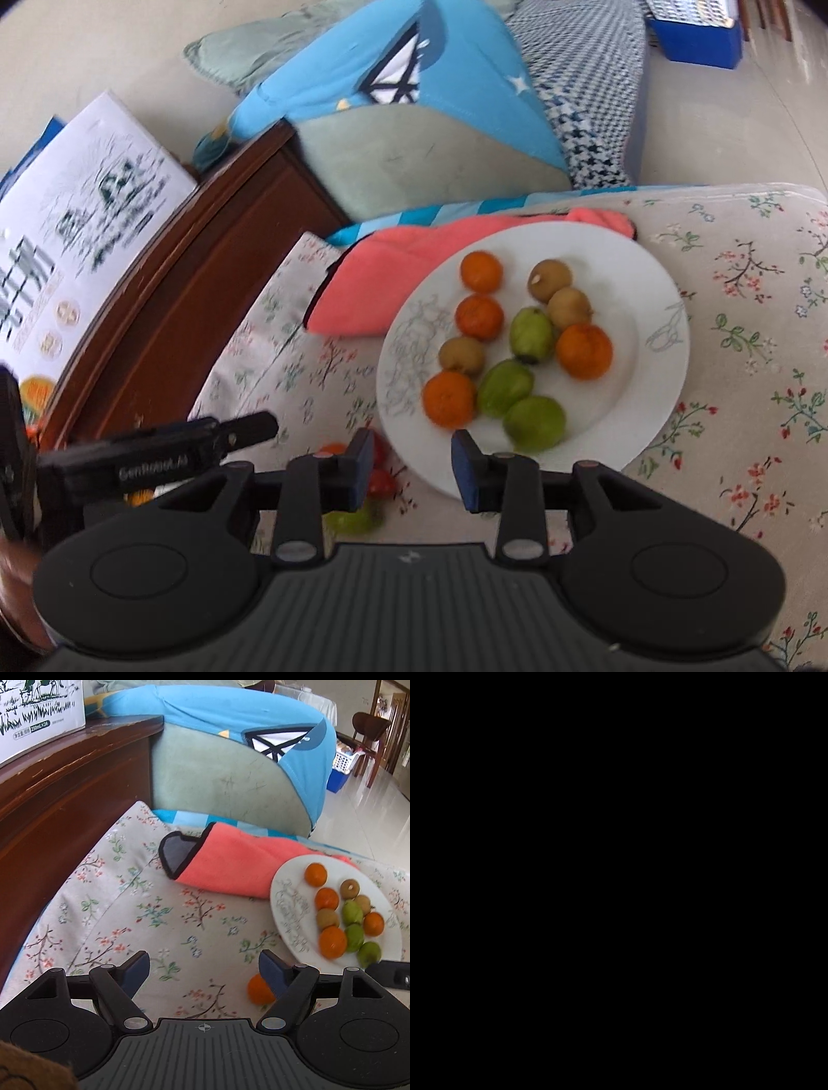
1. I'd like the distance from the camera to the spot at (230, 277). [centimetres] Leave out the unit.
41.9
2. Depth of the spot at (178, 305) from the viewer? [centimetres] Leave out the unit.
37.6
3. From this vantage point, how far off is the spot at (336, 340)? [centimetres] Leave out the unit.
36.2
4. what is the distance from camera to the spot at (103, 249) minus the distance to the spot at (553, 340)
[centimetres] Leave out the unit.
12.1
5. Please identify which of the spot at (677, 365) and the spot at (514, 180) is nearest the camera.
spot at (677, 365)
